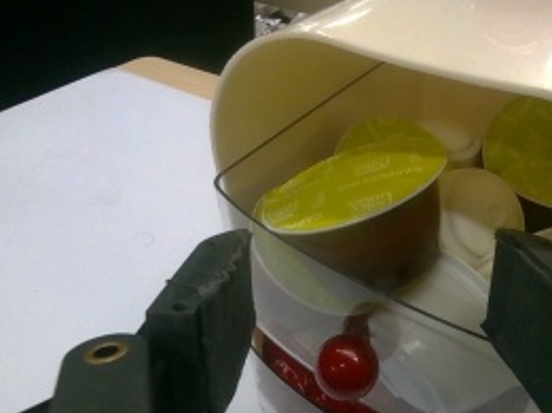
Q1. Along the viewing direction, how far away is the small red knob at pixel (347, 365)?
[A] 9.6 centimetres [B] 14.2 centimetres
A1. A

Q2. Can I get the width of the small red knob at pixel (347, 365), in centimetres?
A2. 1.3 centimetres

